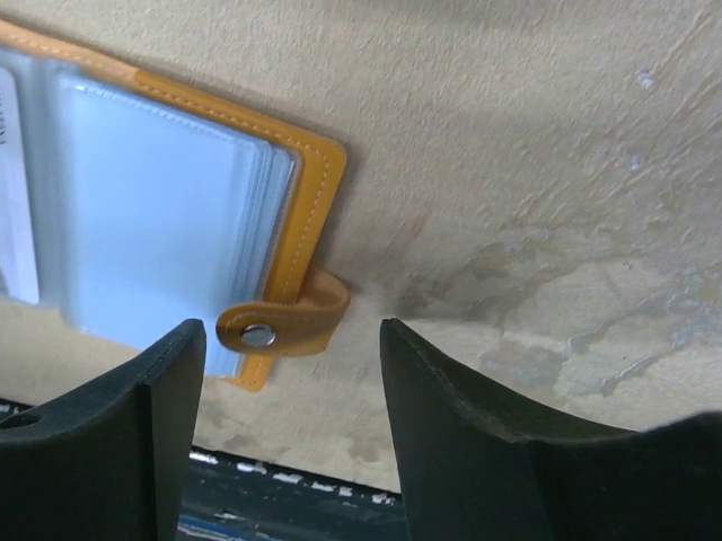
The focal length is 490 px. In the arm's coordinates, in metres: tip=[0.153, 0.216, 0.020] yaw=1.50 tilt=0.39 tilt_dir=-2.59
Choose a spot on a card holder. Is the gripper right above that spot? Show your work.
Card holder: pixel (176, 222)
Going straight down, the gripper lands at: (291, 328)
Offset right in the picture ≈ -0.034 m
Offset up in the picture ≈ 0.031 m
Picture right, in the arm's axes = (cos(yaw), sin(yaw)) = (cos(1.50), sin(1.50)) = (0.071, 0.997)
Picture up, in the arm's axes = (-sin(yaw), cos(yaw)) = (-0.997, 0.071)
Move = offset right × picture right + offset up × picture up = -0.034 × (0.071, 0.997) + 0.031 × (-0.997, 0.071) = (-0.033, -0.032) m
New position = tip + move = (0.153, 0.216) + (-0.033, -0.032) = (0.120, 0.184) m
Distance to move = √((-0.033)² + (-0.032)²) = 0.046 m
Lined up (within 0.02 m)? 0.046 ≥ 0.02, so no
